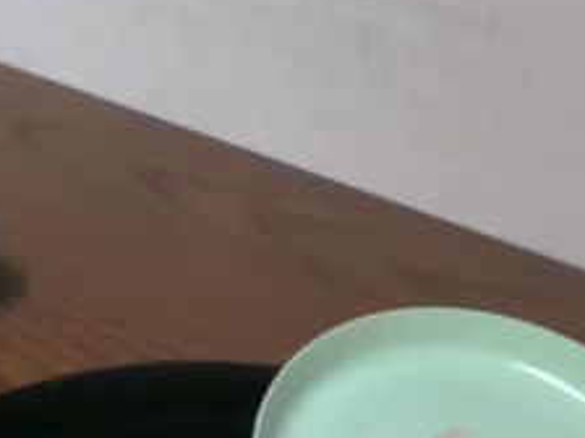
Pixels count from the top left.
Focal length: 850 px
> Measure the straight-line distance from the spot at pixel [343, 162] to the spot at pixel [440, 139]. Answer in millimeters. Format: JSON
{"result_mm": 75}
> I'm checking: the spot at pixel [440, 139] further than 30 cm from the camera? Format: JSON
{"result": true}
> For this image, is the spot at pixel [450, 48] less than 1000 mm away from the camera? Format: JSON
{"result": true}
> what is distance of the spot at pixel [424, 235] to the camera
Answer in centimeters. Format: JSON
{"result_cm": 60.7}
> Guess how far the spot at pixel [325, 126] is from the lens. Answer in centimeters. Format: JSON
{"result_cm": 64.7}
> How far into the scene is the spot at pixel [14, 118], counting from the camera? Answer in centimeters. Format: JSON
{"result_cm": 63.2}
